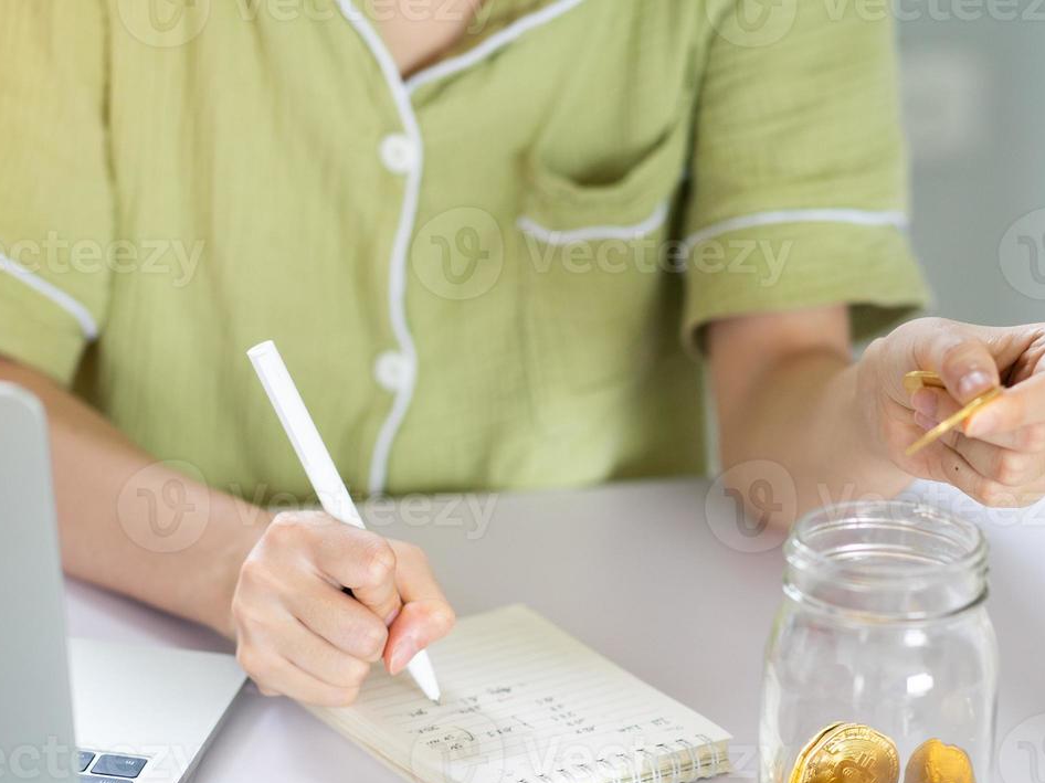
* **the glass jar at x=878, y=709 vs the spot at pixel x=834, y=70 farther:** The spot at pixel x=834, y=70
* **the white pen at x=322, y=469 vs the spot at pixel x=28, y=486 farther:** The white pen at x=322, y=469
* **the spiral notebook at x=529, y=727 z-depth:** 36.1 inches
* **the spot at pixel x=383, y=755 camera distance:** 35.7 inches
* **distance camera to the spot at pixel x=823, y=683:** 33.1 inches
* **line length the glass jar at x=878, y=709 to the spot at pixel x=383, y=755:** 7.1 inches
